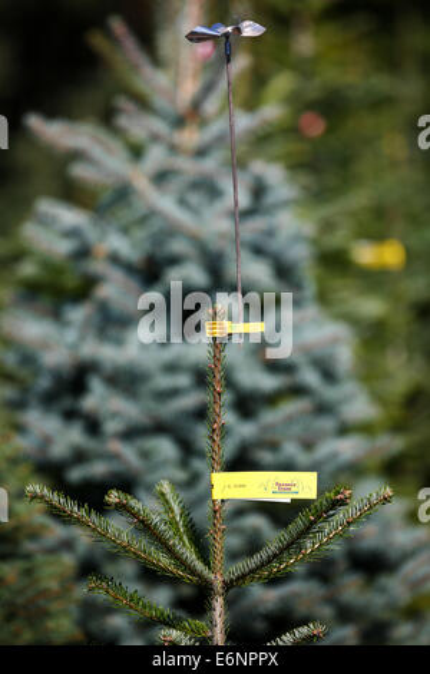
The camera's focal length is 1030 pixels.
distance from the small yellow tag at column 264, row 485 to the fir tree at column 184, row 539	12 cm
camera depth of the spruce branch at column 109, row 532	122 cm
